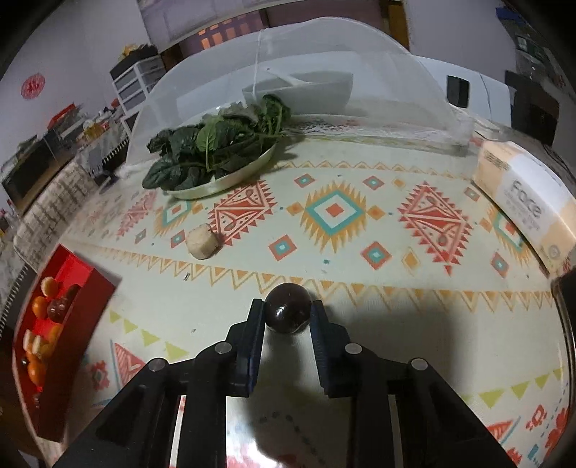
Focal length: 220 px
Depth estimate for the spot at pixel (411, 121), please. Give it in centimetres. Number only.
Answer: 21.0
Depth estimate for the spot at pixel (144, 152), please. Give it in centimetres. Number only.
Answer: 38.8
Depth estimate for the spot at pixel (220, 248), please. Give it in centimetres. Number only.
Answer: 18.3
Depth estimate for the spot at pixel (351, 351), please. Give it in centimetres. Number only.
Answer: 7.5
Depth estimate for the spot at pixel (372, 362), please. Give it in centimetres. Number only.
Answer: 6.9
Depth estimate for the spot at pixel (134, 225), please. Give it in centimetres. Number only.
Answer: 24.8
